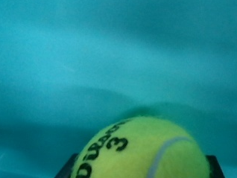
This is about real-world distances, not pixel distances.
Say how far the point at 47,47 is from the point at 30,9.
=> Roughly 2.1 centimetres
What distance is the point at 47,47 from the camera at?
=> Roughly 15.8 centimetres
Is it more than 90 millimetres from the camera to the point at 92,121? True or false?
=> True
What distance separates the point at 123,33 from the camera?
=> Roughly 14.6 centimetres
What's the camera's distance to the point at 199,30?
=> Roughly 13.8 centimetres
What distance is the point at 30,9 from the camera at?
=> Roughly 15.0 centimetres
